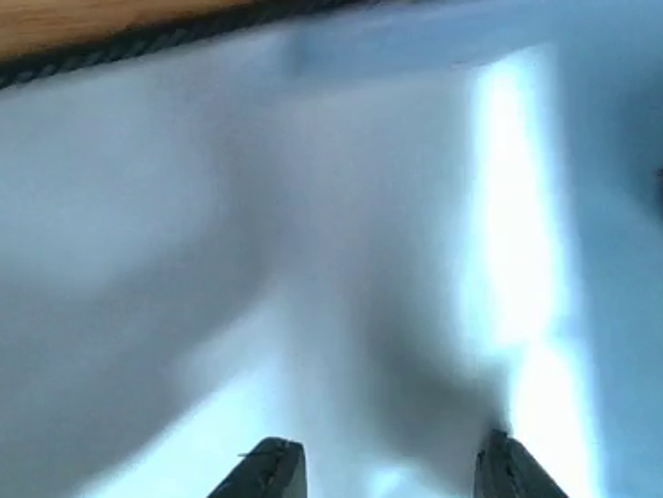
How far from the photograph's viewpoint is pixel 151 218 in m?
0.107

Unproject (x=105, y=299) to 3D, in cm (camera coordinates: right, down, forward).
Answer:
(-3.3, 0.7, 10.8)

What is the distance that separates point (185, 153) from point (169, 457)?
0.051m

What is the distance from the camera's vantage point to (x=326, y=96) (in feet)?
0.353

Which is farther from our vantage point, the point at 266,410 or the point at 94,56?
the point at 266,410

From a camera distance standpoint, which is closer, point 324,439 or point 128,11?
point 128,11

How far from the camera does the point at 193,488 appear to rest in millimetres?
123

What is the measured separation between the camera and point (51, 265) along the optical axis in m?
0.103

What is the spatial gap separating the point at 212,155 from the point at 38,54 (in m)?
0.027

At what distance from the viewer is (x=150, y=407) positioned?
115 millimetres

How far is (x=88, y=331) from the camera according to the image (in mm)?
108

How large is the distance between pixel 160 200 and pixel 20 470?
1.81 inches

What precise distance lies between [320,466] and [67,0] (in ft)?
0.286

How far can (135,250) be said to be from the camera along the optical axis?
107 mm

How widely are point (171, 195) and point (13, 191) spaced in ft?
0.070

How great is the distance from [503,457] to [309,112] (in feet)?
0.189

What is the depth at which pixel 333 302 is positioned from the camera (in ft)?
0.387

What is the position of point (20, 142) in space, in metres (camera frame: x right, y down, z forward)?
(-0.041, -0.014, 0.097)

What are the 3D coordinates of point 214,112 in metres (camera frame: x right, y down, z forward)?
(-0.017, -0.021, 0.107)

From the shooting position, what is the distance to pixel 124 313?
0.109 meters

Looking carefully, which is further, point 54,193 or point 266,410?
point 266,410
